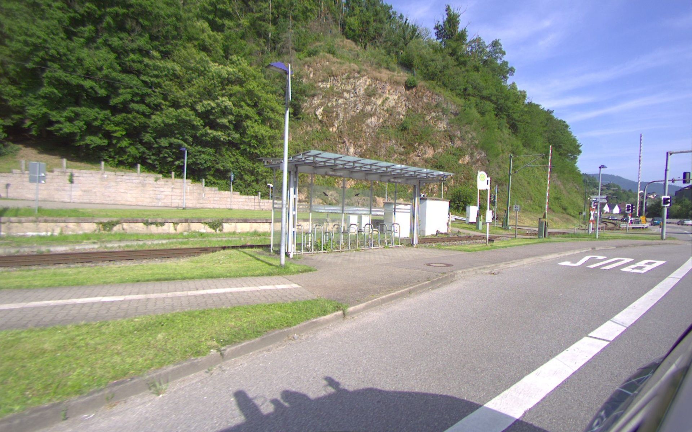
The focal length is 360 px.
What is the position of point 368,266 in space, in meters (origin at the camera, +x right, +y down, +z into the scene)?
(0.70, 1.35, 9.15)

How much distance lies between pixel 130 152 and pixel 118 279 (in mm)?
36194

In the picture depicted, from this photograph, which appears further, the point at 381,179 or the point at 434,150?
the point at 434,150

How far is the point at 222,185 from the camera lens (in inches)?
1636

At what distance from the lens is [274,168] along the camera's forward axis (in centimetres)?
1130

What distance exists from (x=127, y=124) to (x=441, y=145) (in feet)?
147

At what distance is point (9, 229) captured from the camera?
15765 millimetres

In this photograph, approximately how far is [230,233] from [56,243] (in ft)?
27.1

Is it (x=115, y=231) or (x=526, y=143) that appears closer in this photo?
(x=115, y=231)

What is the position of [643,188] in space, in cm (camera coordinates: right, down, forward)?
(3655, -270, 4329)

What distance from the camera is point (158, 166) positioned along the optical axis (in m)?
39.0

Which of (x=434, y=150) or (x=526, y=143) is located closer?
(x=434, y=150)

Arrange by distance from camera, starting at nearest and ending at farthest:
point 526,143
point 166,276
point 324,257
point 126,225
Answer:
point 166,276, point 324,257, point 126,225, point 526,143

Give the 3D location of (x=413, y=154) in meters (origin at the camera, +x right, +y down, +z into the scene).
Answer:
(11.77, -9.01, 57.95)

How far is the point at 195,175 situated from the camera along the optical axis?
40.0m

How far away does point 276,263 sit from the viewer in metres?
8.95

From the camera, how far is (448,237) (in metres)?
25.5

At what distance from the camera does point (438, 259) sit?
35.8 feet

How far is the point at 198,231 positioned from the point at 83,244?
18.9 ft

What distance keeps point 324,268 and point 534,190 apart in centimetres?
6153

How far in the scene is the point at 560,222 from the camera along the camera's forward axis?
52495mm

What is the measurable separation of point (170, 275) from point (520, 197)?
58.6m

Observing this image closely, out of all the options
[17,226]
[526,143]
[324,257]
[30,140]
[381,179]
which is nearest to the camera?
[324,257]
